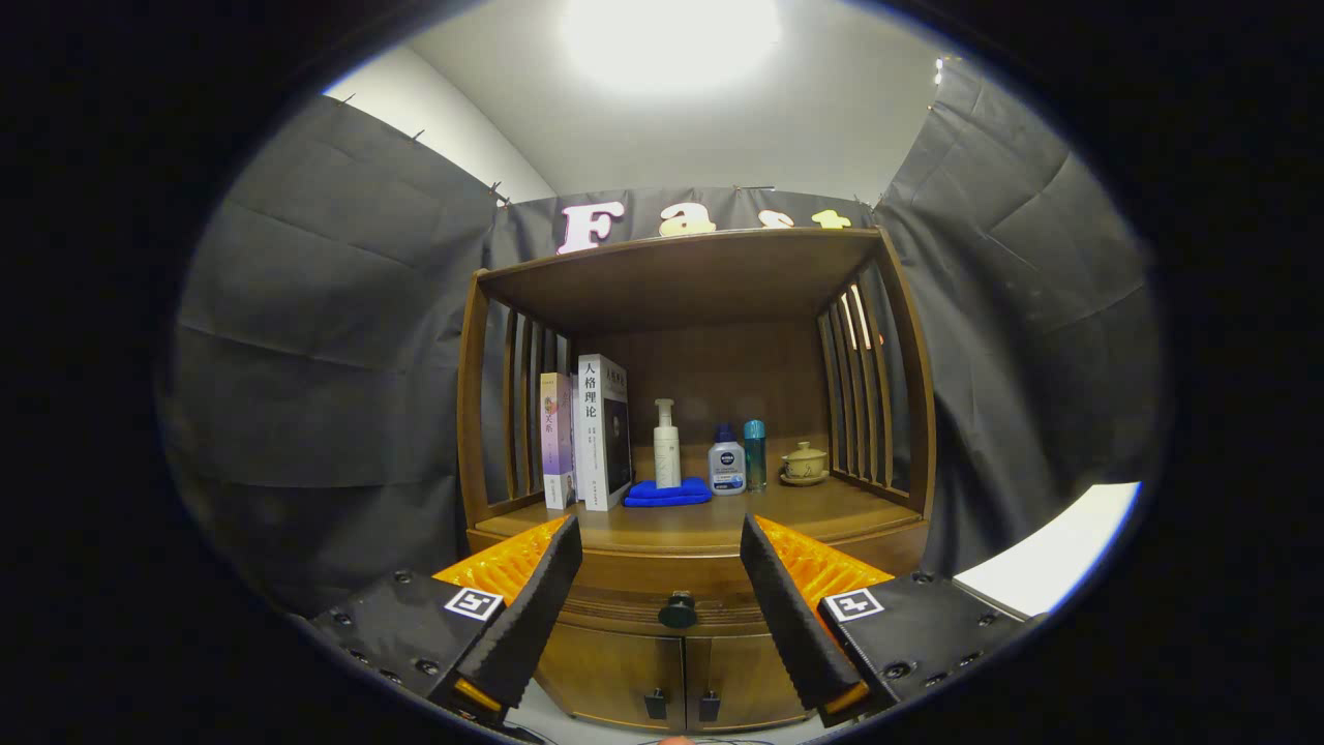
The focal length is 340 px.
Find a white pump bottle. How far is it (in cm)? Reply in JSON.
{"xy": [664, 433], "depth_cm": 56.7}
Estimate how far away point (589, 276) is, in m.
0.435
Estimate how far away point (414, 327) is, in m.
0.813
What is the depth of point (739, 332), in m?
0.683
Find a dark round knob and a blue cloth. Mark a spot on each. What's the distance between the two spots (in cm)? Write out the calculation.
Dark round knob: at (678, 617), depth ≈ 25.3 cm
Blue cloth: at (691, 493), depth ≈ 49.7 cm
Difference in the image plane ≈ 7.1 cm
Depth difference = 49.7 - 25.3 = 24.4 cm
Distance = √(difference in the image plane² + depth difference²) = √(7.1² + 24.4²) = 25.4 cm
